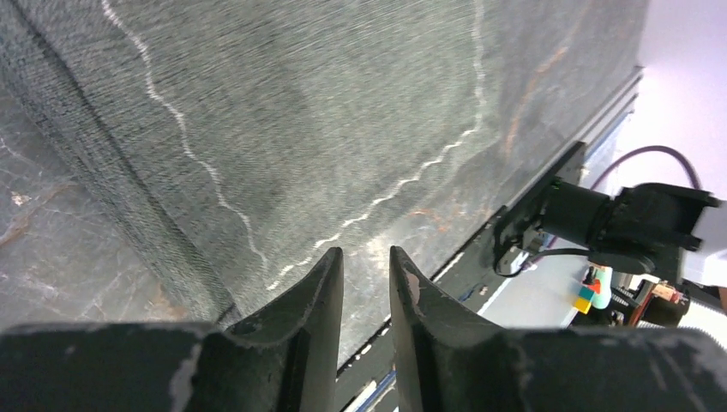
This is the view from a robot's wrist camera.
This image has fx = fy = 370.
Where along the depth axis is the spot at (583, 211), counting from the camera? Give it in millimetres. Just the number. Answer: 389
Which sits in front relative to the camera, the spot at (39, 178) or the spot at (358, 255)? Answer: spot at (39, 178)
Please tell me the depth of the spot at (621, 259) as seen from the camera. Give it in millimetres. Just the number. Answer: 350
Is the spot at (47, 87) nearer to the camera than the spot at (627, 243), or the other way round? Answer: spot at (47, 87)
